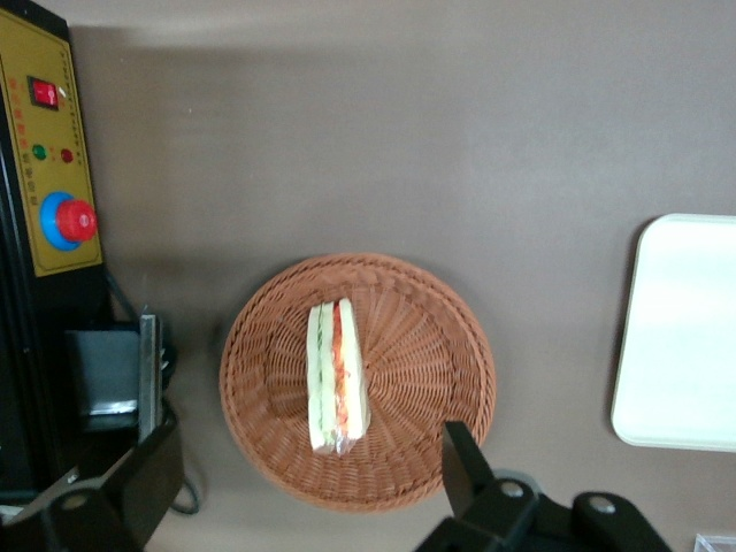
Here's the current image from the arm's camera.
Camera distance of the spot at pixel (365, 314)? around 50.2 centimeters
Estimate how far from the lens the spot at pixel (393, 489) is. around 51.1 centimeters
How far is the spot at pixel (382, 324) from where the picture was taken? around 50.2 centimeters
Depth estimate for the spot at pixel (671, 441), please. around 52.3 centimeters
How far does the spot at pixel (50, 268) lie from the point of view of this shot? around 42.1 centimeters
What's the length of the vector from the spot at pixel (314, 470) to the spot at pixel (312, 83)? around 43.9 centimeters
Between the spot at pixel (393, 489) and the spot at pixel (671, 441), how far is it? around 33.2 centimeters
